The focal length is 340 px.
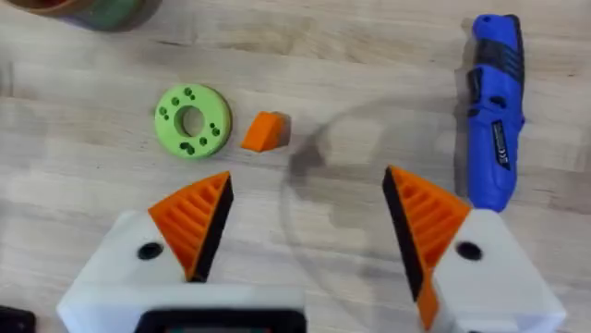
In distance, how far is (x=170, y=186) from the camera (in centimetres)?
42.8

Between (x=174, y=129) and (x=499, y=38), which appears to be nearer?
(x=499, y=38)

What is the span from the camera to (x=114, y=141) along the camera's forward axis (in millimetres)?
433

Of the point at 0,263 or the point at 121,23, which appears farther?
the point at 0,263

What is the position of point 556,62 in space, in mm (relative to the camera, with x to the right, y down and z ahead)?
(282, -109, 371)

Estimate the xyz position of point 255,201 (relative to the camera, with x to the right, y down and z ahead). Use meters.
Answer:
(-0.055, 0.049, 0.418)

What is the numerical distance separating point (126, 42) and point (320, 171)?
292 mm

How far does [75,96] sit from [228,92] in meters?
0.204

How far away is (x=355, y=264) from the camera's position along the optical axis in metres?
0.409

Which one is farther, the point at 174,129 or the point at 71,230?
the point at 71,230

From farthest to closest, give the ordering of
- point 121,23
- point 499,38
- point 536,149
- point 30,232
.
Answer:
point 30,232, point 121,23, point 536,149, point 499,38

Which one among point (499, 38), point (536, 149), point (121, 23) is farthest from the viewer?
point (121, 23)

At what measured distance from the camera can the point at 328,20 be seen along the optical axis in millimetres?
393

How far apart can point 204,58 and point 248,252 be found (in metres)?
0.245

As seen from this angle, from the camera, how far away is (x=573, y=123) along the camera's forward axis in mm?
373

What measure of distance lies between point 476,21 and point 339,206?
25.0cm

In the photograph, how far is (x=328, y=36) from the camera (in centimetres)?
39.5

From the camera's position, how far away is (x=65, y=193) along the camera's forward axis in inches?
17.57

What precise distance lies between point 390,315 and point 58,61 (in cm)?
52.6

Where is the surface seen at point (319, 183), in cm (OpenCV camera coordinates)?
(2.3, 2.7, 40.7)

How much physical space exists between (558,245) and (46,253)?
2.100 feet

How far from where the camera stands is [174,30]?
0.415m

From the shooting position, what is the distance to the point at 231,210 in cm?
42.0
